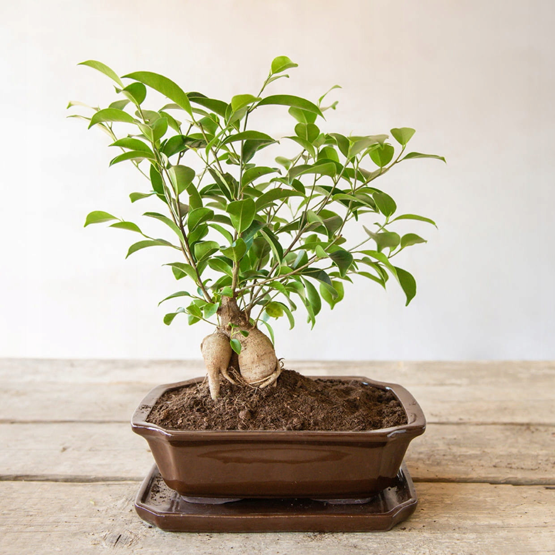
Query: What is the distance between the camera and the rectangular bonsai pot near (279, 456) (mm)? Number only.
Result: 648
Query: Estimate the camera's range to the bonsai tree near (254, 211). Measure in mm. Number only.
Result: 637
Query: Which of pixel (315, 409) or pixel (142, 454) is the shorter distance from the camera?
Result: pixel (315, 409)
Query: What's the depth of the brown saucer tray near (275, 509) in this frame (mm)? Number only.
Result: 664
